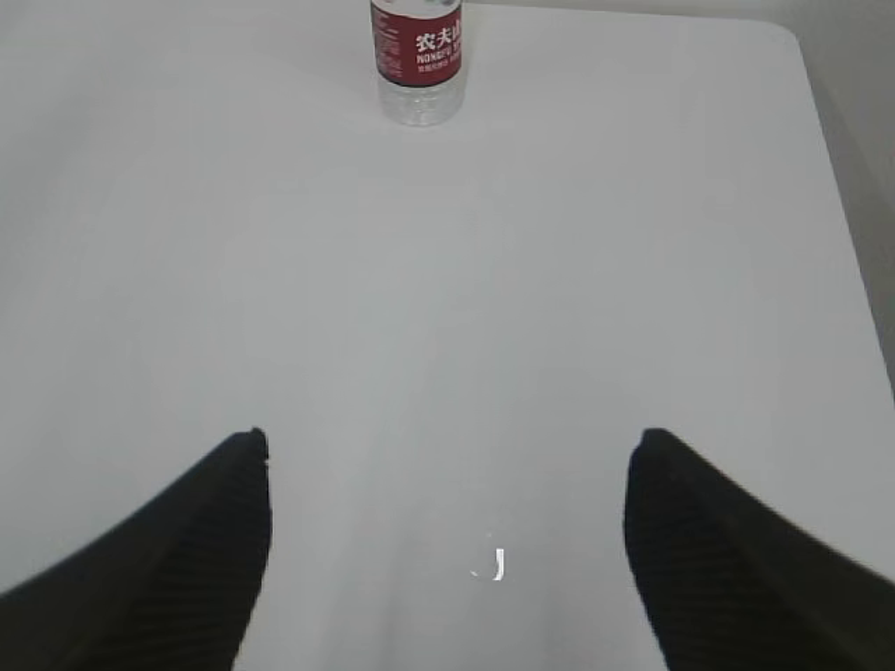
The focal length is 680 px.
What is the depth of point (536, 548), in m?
0.329
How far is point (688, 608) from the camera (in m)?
0.095
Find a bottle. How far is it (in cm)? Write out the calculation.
Pixel: (417, 34)
Opposite edges: (376, 63), (460, 61)
Span in pixels = √((460 - 376)² + (63 - 61)²) = 84 px
True span ≈ 5.9 cm
Distance = focal length × true span / span in pixels = 680 × 5.9 / 84 = 47.8 cm
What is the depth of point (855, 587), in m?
0.074
